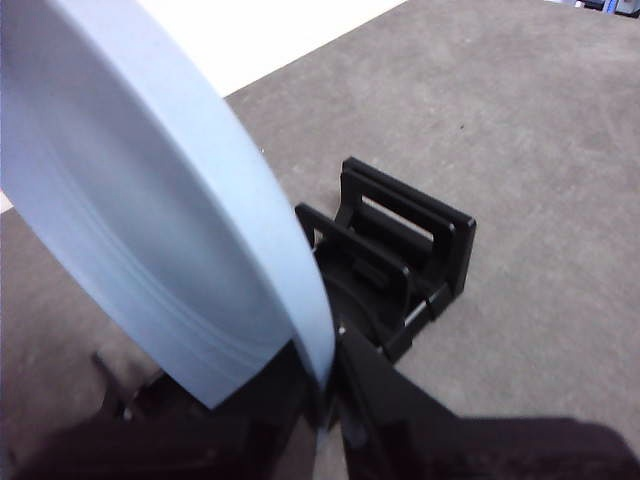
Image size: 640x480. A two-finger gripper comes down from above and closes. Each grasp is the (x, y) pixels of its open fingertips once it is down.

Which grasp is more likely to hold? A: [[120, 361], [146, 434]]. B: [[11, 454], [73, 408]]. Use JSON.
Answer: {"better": "A", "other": "misses"}

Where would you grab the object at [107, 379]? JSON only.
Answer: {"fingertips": [[107, 416], [149, 380]]}

